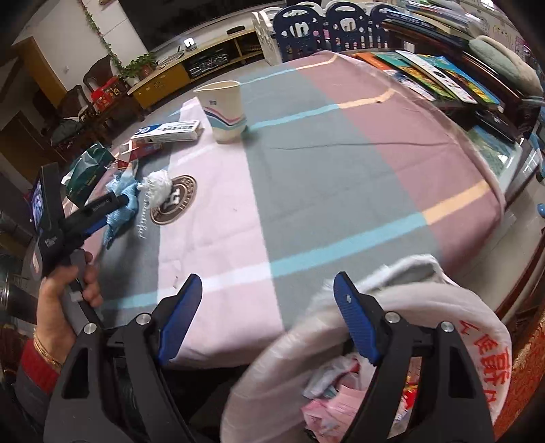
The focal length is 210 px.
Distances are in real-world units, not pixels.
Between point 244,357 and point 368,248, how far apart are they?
0.15 metres

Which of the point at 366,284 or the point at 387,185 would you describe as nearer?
the point at 366,284

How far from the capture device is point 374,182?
19.6cm

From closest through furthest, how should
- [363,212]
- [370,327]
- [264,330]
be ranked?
[370,327] < [264,330] < [363,212]

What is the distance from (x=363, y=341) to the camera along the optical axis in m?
0.07

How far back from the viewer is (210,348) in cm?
16.0

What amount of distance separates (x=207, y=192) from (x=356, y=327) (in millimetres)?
224

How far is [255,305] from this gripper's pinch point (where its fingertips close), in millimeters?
56

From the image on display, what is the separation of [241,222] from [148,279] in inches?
5.29

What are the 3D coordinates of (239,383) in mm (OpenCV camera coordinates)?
(-24, 130, 130)

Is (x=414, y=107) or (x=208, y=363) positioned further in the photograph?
(x=414, y=107)

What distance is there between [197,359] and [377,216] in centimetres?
22.3

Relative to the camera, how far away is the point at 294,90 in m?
0.33

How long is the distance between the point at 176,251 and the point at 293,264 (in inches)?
5.27

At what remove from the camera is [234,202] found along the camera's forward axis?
23.1 centimetres

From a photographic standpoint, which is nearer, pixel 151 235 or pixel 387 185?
pixel 387 185

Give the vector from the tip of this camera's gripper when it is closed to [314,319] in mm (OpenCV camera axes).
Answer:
(32, 37, 12)

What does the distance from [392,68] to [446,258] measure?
364 millimetres

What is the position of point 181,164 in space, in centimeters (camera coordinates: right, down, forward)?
(-14.1, -8.9, 30.2)

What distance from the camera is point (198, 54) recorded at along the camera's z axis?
5.071 ft

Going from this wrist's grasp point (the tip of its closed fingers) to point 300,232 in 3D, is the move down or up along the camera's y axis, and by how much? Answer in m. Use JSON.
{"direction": "up", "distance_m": 0.026}

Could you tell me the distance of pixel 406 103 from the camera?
0.23 meters

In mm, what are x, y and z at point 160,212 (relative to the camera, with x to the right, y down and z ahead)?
(-151, -12, 262)

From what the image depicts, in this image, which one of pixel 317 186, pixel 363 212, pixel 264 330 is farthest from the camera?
pixel 317 186

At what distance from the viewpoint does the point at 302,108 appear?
0.951 feet

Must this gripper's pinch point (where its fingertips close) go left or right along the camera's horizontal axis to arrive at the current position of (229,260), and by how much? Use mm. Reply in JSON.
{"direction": "left", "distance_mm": 40}

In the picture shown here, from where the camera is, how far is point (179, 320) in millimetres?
82
